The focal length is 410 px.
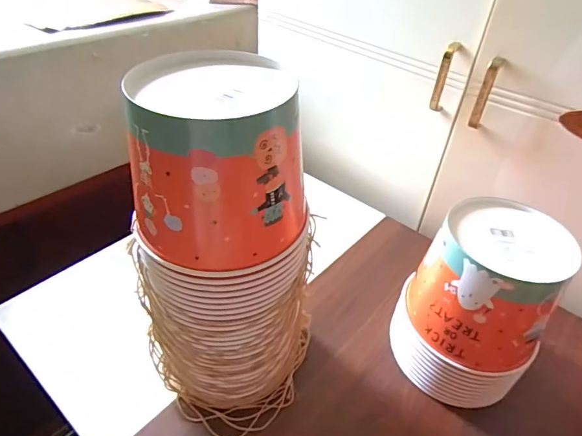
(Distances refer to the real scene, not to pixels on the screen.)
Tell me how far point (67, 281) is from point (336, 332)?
0.421 m

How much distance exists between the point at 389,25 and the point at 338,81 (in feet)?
0.515

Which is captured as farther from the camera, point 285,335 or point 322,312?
point 322,312

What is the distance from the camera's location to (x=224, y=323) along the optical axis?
0.388 metres

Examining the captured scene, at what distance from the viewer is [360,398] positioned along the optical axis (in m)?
0.495

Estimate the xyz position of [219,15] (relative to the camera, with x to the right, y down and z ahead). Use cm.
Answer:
(-16.9, -47.9, 97.3)

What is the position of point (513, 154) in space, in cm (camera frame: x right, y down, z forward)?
(33.9, -9.7, 62.0)

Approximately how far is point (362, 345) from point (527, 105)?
406 millimetres

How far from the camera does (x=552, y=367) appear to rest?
21.51 inches

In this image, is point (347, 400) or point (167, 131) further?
point (347, 400)

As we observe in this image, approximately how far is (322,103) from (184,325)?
2.296 feet

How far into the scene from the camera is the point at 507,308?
15.84 inches

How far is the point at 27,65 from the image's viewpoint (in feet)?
2.667

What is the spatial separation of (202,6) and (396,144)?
0.573 meters

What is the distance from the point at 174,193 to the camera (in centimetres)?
32.5

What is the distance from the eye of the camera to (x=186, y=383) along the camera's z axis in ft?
1.527

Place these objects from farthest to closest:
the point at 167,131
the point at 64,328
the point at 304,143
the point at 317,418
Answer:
the point at 304,143
the point at 64,328
the point at 317,418
the point at 167,131

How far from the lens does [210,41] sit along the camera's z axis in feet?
3.245

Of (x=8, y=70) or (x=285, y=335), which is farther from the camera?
(x=8, y=70)

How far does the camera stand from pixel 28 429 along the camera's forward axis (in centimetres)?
103.1

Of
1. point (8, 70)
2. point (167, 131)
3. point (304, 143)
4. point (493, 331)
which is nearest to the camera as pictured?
point (167, 131)

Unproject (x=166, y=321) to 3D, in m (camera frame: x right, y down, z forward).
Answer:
(-0.124, 0.104, 0.409)

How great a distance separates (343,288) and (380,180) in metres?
0.409
